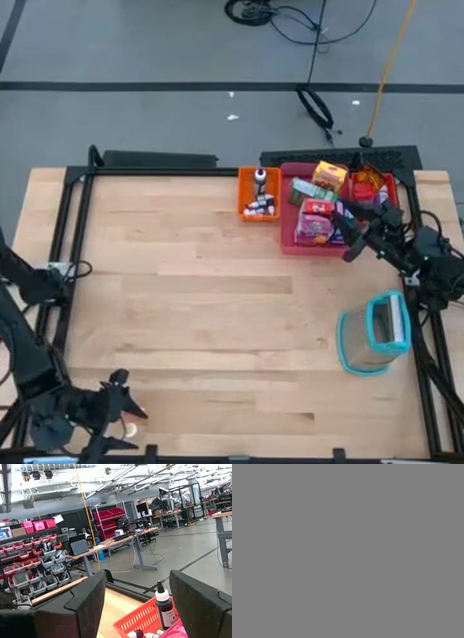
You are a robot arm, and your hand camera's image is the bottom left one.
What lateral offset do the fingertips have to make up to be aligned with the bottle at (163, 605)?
7.7 cm right
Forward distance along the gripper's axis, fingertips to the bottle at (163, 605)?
17.8 cm
